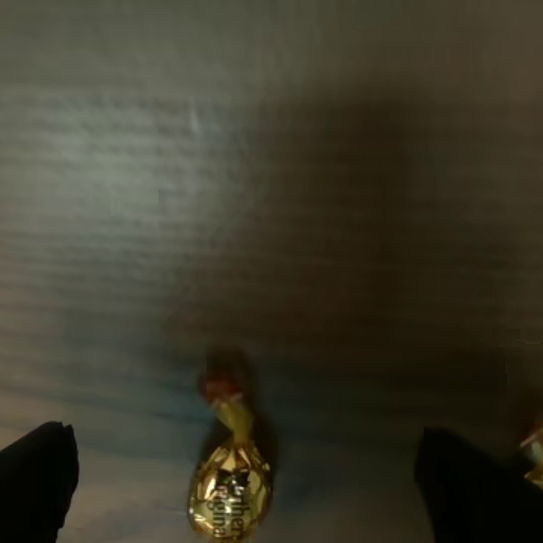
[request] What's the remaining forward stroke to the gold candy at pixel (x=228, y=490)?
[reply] ~0.4 inches
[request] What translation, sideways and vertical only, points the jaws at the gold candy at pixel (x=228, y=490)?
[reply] 0.3 inches to the left, then 1.3 inches down
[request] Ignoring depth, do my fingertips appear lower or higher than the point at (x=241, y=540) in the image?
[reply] higher
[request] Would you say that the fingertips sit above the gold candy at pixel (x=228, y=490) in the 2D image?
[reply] yes
